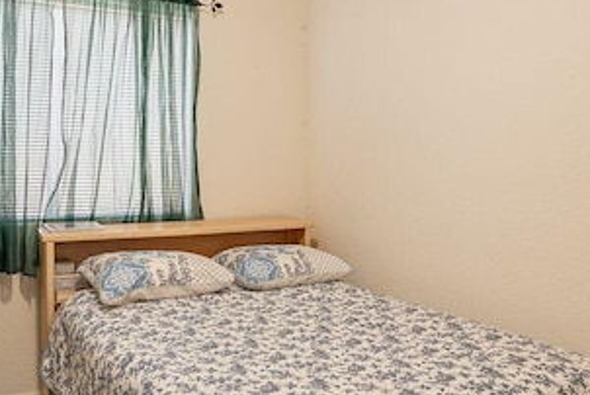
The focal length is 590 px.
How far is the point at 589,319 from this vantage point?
7.43 feet

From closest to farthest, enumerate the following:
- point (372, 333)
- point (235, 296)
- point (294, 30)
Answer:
point (372, 333), point (235, 296), point (294, 30)

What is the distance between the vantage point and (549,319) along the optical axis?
2.40 meters

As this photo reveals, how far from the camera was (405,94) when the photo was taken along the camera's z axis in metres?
3.03

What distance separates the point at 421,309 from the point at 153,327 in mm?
1150

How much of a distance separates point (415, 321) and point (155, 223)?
59.7 inches

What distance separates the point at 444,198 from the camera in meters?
2.83

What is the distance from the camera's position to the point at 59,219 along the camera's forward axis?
3.06 metres

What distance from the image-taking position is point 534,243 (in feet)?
8.01

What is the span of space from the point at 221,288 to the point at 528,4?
6.02ft

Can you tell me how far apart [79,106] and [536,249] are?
2.29 m

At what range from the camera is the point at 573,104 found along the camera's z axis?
2269 mm

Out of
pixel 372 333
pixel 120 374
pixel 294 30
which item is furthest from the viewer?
pixel 294 30

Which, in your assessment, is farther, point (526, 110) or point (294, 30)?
point (294, 30)

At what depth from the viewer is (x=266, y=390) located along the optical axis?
5.81 feet

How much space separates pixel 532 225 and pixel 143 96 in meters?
2.05

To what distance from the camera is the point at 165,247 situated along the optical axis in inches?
131

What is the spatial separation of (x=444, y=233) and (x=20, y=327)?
7.14 ft

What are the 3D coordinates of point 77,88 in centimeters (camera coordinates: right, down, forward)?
(-115, -58, 303)

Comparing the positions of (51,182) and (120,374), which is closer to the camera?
(120,374)

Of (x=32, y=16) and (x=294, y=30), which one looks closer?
(x=32, y=16)

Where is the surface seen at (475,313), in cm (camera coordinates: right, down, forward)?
(79, 51, 271)

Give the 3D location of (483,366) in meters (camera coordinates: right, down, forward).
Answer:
(0.60, 0.53, 1.97)
